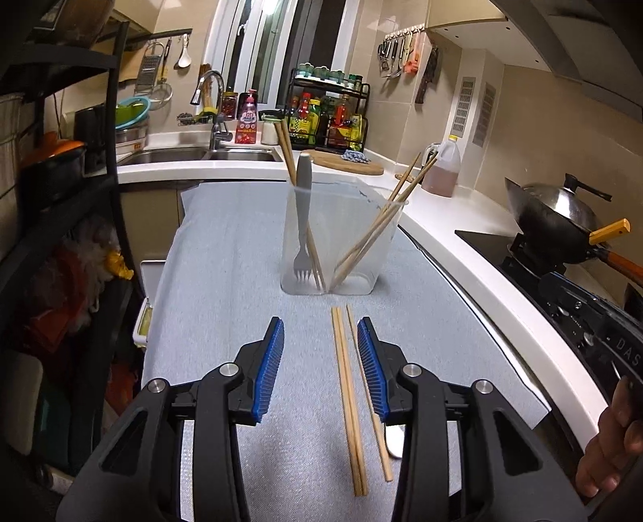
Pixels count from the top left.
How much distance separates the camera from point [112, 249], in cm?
62.9
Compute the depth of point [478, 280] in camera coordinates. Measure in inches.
14.7
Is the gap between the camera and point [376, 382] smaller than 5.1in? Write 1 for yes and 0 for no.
1
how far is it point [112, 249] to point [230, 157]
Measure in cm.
64.6
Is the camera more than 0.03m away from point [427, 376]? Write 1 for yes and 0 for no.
1
